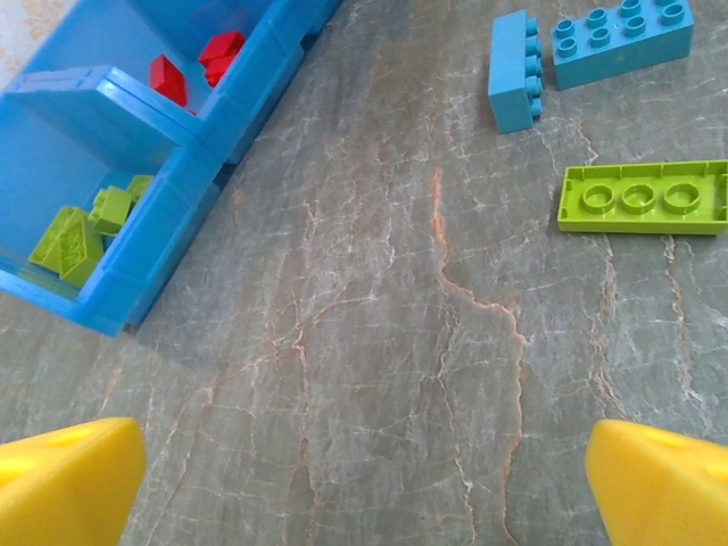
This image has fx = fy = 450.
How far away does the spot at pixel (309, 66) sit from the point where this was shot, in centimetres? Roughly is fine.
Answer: 40 centimetres.
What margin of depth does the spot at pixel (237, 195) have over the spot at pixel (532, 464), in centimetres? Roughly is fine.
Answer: 18 centimetres.
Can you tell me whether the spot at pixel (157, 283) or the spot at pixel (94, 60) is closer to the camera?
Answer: The spot at pixel (157, 283).
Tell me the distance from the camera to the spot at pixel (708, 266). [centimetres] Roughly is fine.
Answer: 18 centimetres.
